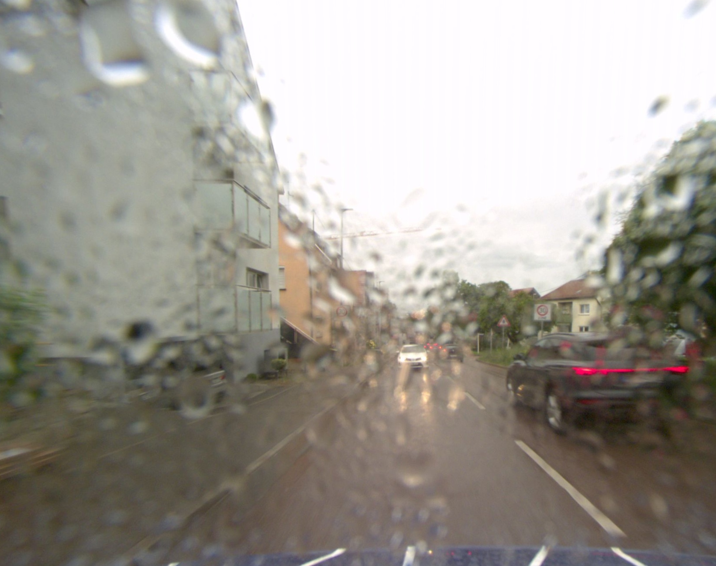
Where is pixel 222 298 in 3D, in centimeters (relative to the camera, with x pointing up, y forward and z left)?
(-50, 1122, 348)

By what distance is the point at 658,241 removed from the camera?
285 inches

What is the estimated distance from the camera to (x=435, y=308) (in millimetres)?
67745

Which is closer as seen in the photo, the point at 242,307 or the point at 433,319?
the point at 242,307

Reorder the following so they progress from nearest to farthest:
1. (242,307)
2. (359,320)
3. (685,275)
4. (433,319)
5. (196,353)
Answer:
1. (685,275)
2. (242,307)
3. (196,353)
4. (359,320)
5. (433,319)

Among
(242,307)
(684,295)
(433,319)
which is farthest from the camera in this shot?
(433,319)

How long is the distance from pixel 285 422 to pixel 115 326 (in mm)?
3791

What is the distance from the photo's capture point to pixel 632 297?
9.52 metres

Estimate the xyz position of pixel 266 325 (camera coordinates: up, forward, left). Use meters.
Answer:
(-1.44, 13.32, 2.85)

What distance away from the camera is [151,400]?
10.1 metres

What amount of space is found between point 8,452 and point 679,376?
708 centimetres

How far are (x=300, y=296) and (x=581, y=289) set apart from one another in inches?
1691

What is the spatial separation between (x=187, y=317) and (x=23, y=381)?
6.49 meters

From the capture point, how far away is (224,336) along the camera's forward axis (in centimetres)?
1124

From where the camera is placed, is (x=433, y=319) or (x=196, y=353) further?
(x=433, y=319)

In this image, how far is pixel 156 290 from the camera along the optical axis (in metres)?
9.88

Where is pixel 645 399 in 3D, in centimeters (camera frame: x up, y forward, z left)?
(-135, 413, -340)

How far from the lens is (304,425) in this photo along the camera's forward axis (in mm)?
7701

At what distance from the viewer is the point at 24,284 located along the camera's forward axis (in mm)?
8232

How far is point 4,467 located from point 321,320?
23.0 meters

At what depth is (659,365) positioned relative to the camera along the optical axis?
4126 mm

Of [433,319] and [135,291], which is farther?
[433,319]

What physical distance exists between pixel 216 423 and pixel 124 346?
8.38 ft
